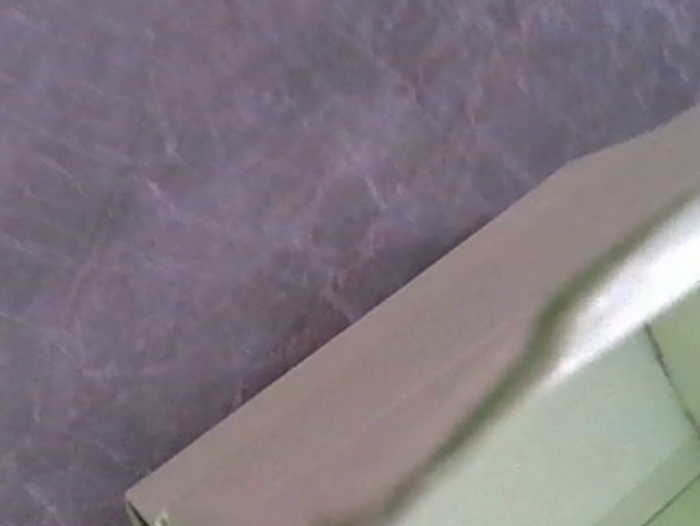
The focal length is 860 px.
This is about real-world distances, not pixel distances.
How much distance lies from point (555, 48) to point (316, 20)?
3.02 inches

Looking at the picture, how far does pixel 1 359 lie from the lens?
211mm

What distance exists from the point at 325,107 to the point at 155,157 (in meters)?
0.052

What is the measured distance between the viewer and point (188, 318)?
22.8 centimetres

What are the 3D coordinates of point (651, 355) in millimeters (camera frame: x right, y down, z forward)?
(82, 26, 251)

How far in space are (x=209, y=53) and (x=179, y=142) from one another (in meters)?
0.029

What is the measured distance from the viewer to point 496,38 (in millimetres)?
277

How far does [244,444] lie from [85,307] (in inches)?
2.20

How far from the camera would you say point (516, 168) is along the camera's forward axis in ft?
0.882

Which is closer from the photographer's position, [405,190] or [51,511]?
[51,511]

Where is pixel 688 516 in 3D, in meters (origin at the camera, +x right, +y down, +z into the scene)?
(0.090, 0.068, 0.241)

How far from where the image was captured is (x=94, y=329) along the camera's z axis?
0.722 feet

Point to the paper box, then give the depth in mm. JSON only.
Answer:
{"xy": [577, 511], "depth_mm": 236}

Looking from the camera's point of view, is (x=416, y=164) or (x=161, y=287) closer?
(x=161, y=287)

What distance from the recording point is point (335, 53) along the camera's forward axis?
0.259m

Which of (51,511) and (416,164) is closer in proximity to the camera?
(51,511)

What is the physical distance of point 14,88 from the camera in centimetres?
22.8

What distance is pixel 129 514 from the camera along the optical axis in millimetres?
212
